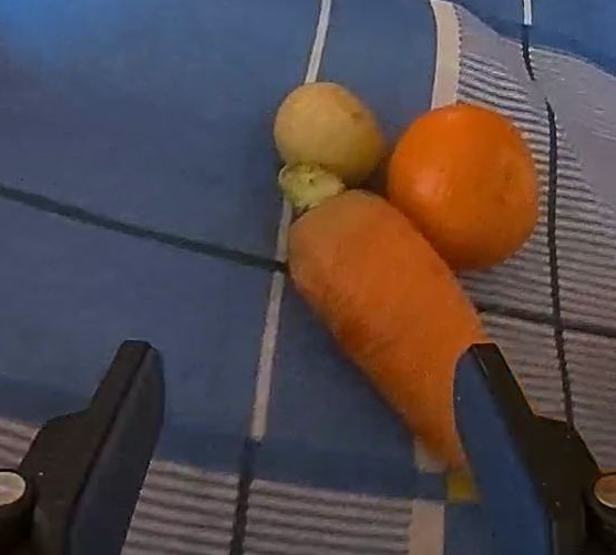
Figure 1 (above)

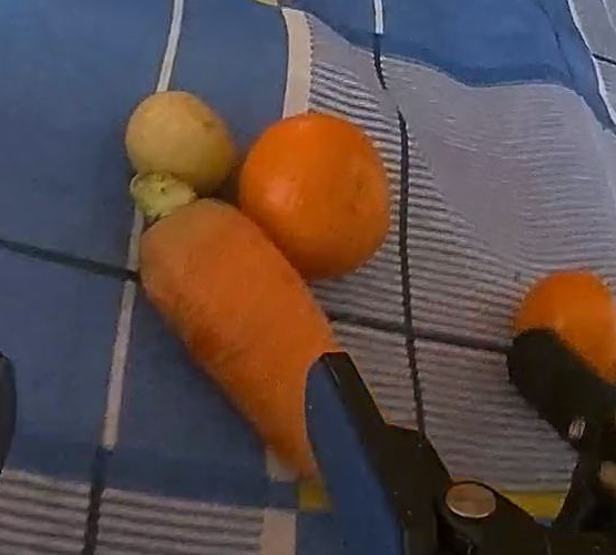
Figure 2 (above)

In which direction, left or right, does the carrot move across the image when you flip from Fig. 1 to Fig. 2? left
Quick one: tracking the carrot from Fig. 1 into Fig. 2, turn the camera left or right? left
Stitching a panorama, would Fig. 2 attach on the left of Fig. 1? no
